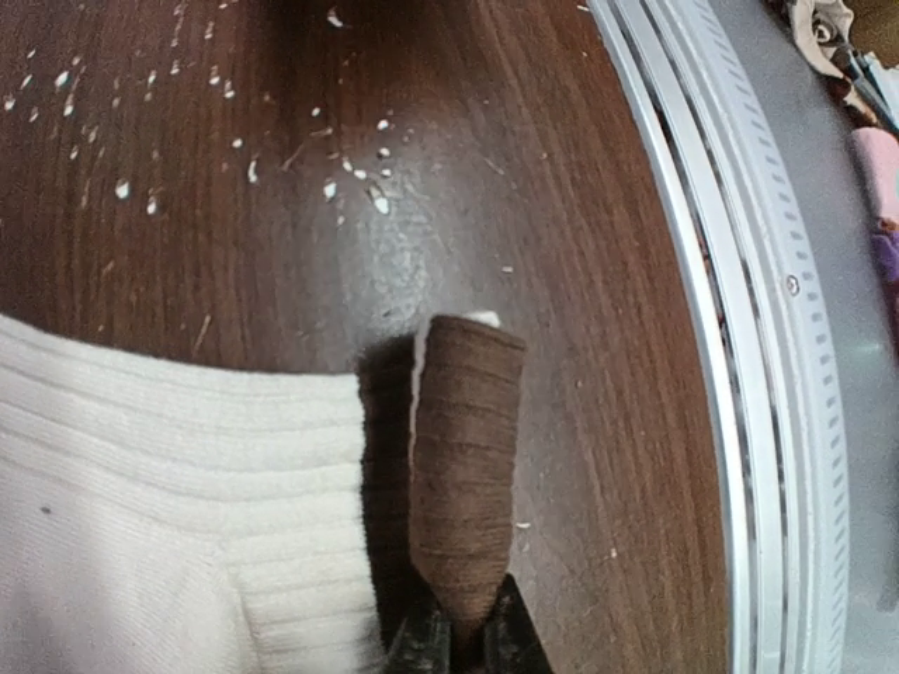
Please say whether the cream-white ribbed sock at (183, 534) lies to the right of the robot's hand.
No
